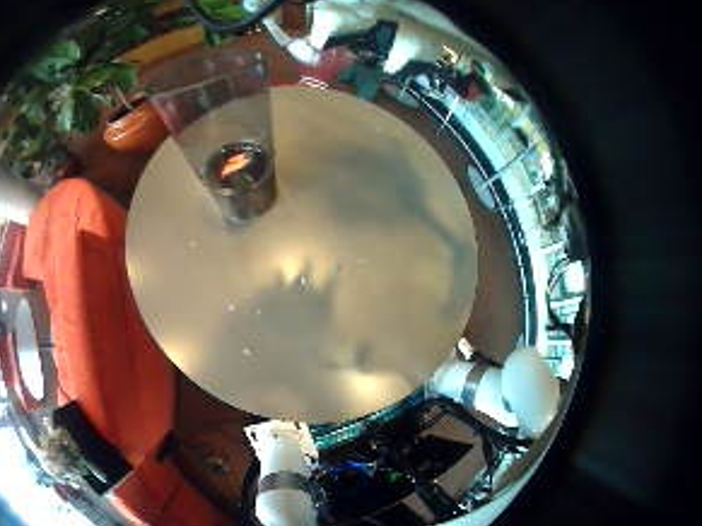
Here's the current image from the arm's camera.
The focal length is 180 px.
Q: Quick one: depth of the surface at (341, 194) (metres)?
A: 0.381
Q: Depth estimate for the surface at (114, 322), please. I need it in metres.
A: 0.248
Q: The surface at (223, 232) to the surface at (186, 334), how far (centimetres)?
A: 20.3
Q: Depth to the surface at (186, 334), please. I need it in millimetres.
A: 203
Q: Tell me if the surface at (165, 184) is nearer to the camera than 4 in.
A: nope
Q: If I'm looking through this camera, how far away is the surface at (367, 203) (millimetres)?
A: 400
